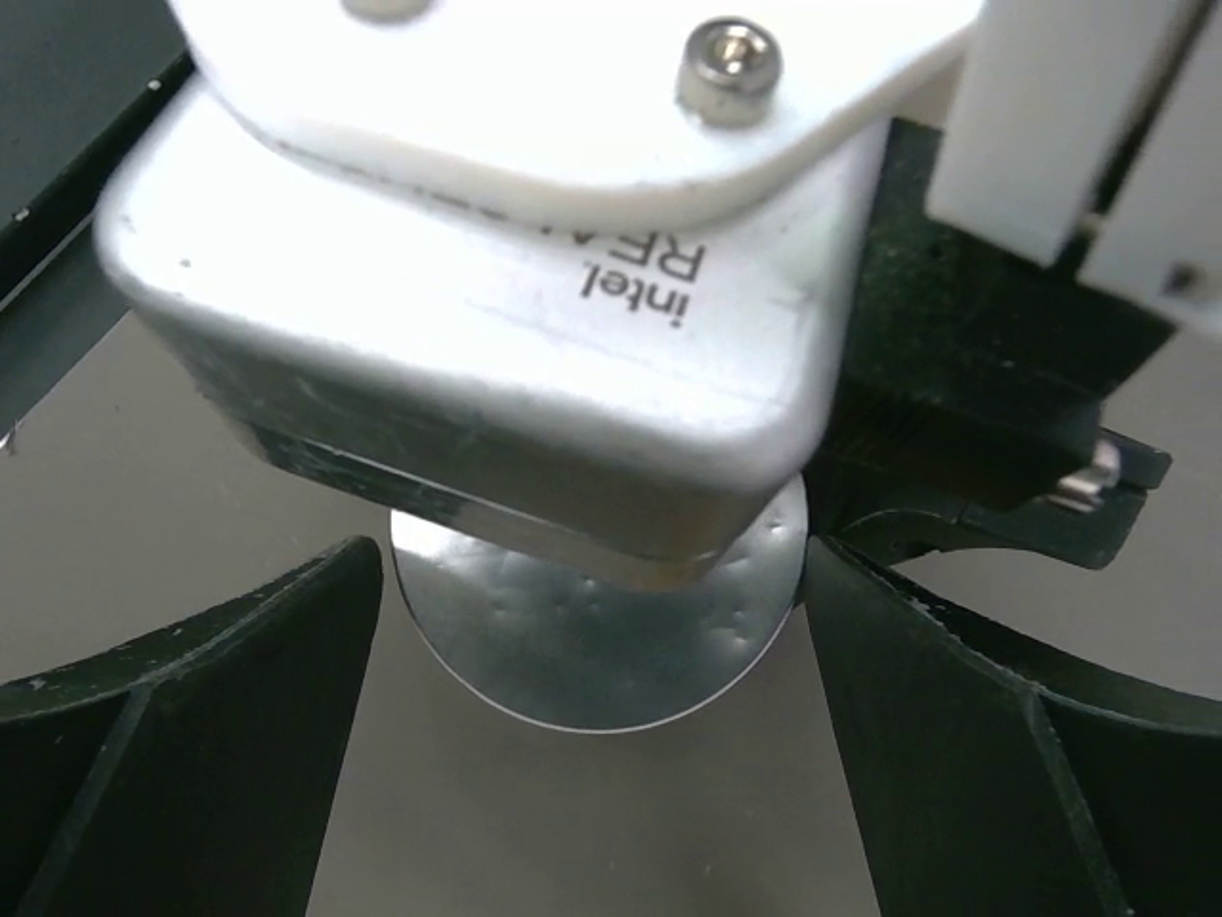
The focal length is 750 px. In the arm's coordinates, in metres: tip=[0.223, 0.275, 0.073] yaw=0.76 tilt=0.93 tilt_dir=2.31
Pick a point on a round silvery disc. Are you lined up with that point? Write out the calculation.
Round silvery disc: at (566, 650)
Going straight down, the gripper lands at: (592, 566)
Error right in the image ≈ -0.005 m
Error up in the image ≈ -0.016 m
Image right, in the arm's axes = (cos(yaw), sin(yaw)) = (cos(0.76), sin(0.76)) = (0.725, 0.689)
Image up, in the arm's axes = (-sin(yaw), cos(yaw)) = (-0.689, 0.725)
Move = error right · image right + error up · image up = -0.005 · (0.725, 0.689) + (-0.016) · (-0.689, 0.725) = (0.007, -0.015) m
New position = tip + move = (0.223, 0.275) + (0.007, -0.015) = (0.230, 0.260) m
Distance to move = √(0.007² + (-0.015)²) = 0.017 m
Lined up (within 0.02 m)? 0.017 < 0.02, so yes
